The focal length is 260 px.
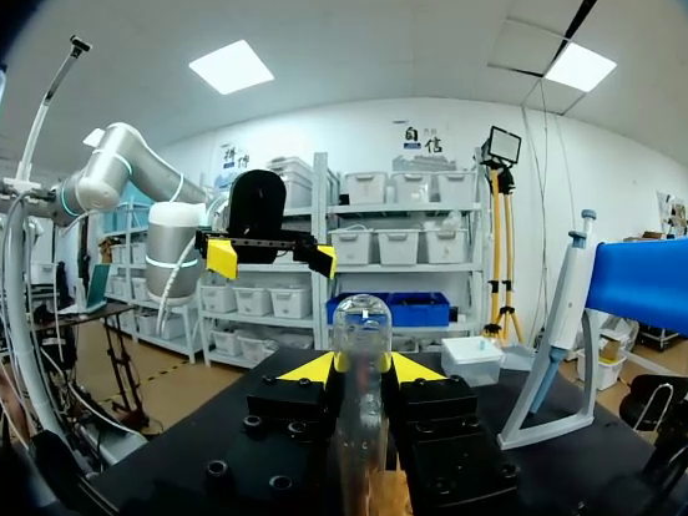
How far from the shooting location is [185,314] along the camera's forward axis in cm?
214.3

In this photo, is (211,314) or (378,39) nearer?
(378,39)

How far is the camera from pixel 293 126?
8.254 ft

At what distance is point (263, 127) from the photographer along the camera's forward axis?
259.5 cm

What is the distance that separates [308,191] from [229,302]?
1.16 m

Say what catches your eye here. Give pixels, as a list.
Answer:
- test tube (363, 379)

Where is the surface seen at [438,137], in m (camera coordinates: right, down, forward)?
(0.877, -1.153, 2.206)

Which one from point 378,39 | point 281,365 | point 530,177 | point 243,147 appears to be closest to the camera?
point 281,365

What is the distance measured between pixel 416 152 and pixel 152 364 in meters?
3.29

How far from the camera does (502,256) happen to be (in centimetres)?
200.3

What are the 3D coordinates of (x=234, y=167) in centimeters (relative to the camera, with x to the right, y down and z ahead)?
(-123.7, -100.7, 265.7)

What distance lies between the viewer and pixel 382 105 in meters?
2.32

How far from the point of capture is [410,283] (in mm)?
2290

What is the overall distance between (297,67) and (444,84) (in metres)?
1.36

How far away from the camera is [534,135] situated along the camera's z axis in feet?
6.50

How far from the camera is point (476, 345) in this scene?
47.8cm

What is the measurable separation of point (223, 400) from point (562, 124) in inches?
139.34
